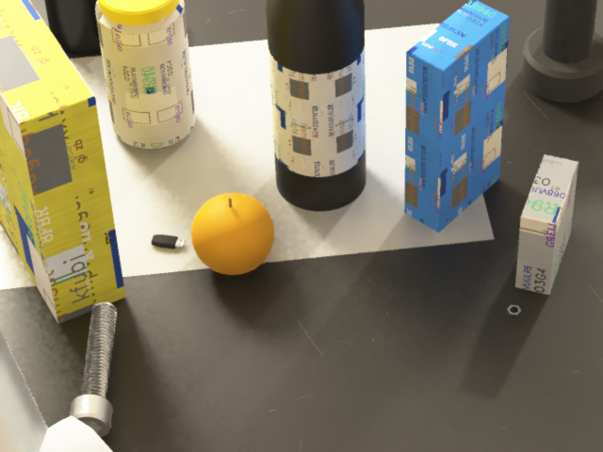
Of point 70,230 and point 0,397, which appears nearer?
point 0,397

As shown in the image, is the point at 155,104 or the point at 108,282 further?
the point at 155,104

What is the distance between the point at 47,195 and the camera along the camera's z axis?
1330 mm

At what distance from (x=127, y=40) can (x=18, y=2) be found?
0.127 m

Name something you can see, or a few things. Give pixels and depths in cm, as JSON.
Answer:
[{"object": "plug", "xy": [167, 241], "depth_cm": 147.7}, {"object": "bolt", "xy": [97, 372], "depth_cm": 136.1}]

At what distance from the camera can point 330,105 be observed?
4.661 ft

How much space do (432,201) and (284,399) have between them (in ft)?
0.701

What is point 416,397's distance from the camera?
4.474 ft

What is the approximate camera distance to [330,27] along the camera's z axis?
136.8 cm

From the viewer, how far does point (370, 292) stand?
4.722 ft

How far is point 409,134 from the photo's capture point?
1.430 metres

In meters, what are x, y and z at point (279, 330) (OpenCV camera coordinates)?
(-0.017, 0.082, 1.414)

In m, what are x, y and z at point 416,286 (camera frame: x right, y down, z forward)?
(0.092, 0.048, 1.442)

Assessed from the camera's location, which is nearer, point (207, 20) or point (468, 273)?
point (468, 273)

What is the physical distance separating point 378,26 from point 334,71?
28.2 centimetres

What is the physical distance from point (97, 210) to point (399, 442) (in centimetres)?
28.4

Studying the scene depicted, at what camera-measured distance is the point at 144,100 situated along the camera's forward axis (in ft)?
4.967

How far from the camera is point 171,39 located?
1481mm
